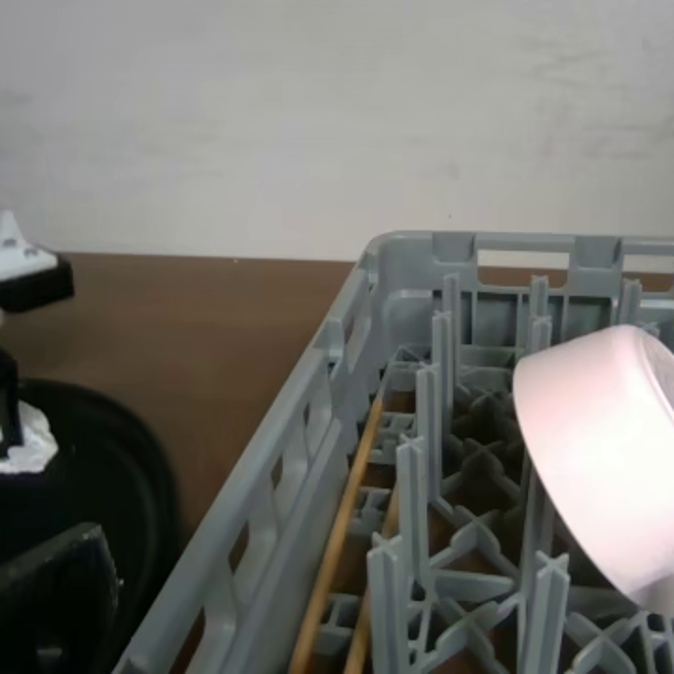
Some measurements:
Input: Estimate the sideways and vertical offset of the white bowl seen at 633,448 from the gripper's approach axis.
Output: Right by 8.2 centimeters, down by 5.3 centimeters
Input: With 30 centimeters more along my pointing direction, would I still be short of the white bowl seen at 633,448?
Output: No
